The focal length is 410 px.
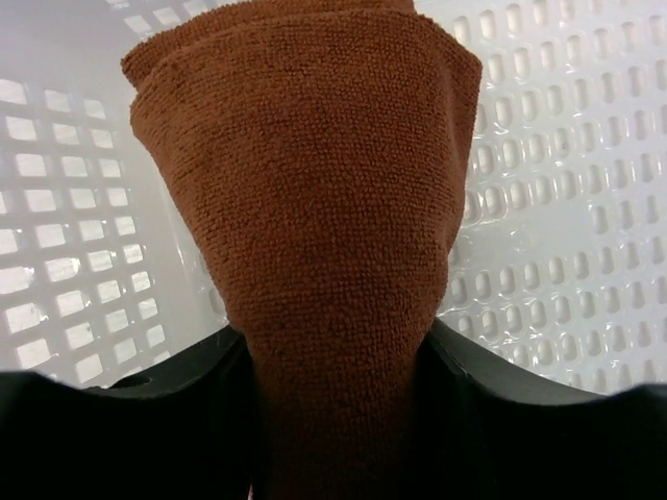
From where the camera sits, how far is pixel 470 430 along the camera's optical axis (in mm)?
70

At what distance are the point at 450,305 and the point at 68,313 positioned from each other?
129 mm

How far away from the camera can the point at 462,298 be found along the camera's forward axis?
0.529 ft

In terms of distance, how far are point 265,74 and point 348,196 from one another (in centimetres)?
3.2

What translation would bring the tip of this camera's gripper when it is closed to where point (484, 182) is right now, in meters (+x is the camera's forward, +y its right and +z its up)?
(0.007, 0.056, 0.046)

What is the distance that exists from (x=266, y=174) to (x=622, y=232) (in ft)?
0.467

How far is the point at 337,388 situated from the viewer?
8.7 cm

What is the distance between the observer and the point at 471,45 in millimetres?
150

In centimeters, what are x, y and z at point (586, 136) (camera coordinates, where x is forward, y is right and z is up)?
(15.3, 9.2, 4.5)

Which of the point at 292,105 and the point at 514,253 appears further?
the point at 514,253

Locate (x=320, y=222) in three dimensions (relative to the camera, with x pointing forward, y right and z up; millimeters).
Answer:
(88, -5, 7)

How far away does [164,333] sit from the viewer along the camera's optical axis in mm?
148

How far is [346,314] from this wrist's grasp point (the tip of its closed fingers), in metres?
0.062

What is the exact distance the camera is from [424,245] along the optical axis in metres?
0.095

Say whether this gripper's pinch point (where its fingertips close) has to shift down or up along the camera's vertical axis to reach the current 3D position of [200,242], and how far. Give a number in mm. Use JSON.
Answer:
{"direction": "up", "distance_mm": 21}

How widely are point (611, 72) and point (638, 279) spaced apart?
7.9 cm

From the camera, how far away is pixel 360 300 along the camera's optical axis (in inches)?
3.49

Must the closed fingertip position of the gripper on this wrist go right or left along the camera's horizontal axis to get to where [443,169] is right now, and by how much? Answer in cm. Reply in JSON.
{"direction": "right", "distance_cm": 2.6}

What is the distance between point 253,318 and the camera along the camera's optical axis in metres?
0.091

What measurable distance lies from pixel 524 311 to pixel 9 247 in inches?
6.64

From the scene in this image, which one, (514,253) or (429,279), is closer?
(429,279)

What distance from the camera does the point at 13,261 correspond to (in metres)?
0.104

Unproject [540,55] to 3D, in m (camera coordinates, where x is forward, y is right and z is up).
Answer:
(0.150, 0.073, 0.074)

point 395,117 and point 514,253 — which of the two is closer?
point 395,117

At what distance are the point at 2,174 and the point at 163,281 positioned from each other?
6.0 centimetres
